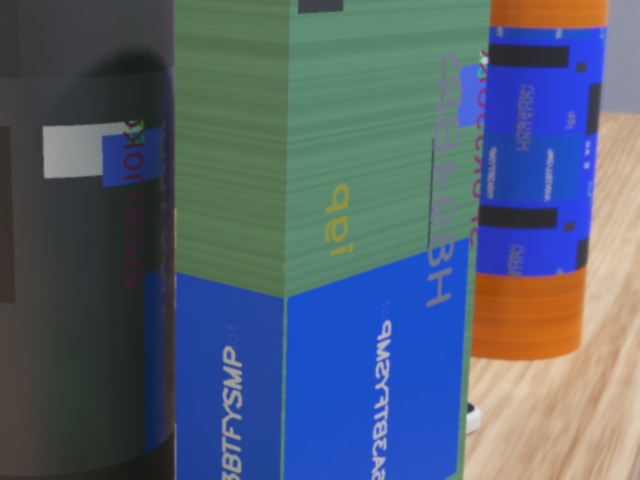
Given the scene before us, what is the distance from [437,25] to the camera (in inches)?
13.86

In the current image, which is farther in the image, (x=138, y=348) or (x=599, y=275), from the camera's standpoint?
(x=599, y=275)

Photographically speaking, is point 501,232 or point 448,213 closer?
point 448,213

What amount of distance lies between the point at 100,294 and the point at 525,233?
26.6 cm

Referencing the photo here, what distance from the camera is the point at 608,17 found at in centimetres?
331.4

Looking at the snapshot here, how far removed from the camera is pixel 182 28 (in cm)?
32.2

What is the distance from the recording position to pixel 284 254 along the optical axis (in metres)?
0.31

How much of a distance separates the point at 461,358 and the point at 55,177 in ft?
0.46

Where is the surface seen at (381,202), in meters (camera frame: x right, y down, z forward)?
(0.017, -0.010, 0.345)

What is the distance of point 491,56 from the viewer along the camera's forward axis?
21.68 inches

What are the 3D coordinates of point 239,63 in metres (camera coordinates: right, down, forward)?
(-0.020, -0.043, 0.312)

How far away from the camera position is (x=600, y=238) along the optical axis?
0.82 meters

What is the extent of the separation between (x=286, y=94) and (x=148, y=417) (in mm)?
115

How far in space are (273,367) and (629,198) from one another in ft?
2.20

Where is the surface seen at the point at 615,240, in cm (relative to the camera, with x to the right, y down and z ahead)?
(18.9, 0.0, 81.3)

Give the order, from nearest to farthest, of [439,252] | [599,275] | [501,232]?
[439,252] → [501,232] → [599,275]

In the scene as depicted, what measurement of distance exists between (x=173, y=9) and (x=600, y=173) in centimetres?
73.2

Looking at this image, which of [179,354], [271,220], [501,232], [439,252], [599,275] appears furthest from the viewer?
[599,275]

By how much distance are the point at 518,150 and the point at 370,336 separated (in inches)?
8.95

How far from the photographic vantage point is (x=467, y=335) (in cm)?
39.5

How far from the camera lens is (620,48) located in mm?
3327

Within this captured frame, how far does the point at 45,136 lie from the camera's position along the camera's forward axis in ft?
1.08

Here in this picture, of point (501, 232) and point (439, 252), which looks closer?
point (439, 252)
